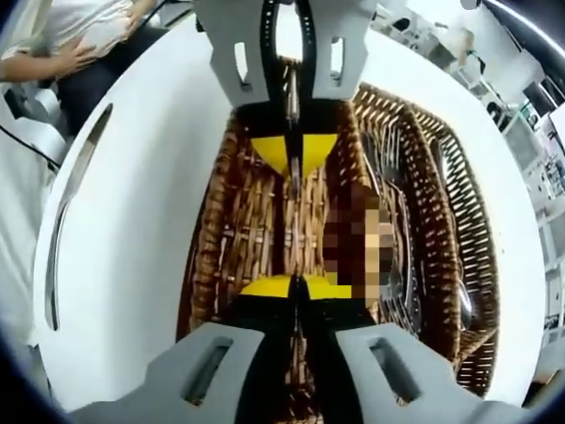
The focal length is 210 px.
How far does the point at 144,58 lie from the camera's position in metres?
0.191

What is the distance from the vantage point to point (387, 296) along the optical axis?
0.491ft

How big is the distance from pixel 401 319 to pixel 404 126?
20.6cm

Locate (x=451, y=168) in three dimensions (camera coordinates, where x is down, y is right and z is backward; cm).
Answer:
(-4.8, 21.1, -19.7)

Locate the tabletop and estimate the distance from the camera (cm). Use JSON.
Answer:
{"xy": [134, 261], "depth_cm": 11.8}

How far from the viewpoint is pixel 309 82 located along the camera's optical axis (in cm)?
8.3

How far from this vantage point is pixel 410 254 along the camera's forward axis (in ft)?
0.549

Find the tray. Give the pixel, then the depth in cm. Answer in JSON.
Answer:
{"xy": [232, 232], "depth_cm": 14.1}

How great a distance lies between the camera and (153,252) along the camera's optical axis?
12.5cm

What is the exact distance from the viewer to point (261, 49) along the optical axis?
0.070 m

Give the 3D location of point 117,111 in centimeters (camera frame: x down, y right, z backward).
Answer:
(-9.9, -17.8, -15.3)

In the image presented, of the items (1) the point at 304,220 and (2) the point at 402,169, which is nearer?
(1) the point at 304,220

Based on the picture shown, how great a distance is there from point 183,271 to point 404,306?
0.580ft

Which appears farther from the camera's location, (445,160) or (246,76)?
(445,160)

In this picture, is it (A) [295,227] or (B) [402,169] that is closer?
(A) [295,227]

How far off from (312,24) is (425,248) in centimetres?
19.3

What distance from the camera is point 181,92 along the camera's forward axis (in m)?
0.183

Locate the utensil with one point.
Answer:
(292, 186)

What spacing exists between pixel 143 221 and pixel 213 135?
0.317 feet

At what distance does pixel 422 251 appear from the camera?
6.41 inches
